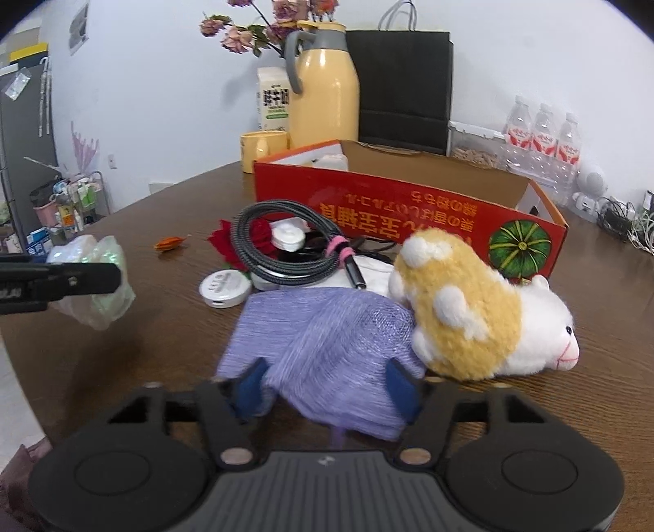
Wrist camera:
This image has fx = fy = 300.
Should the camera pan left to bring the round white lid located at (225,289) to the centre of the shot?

Yes.

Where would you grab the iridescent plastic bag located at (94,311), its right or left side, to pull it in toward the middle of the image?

Right.

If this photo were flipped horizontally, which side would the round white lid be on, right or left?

Right.

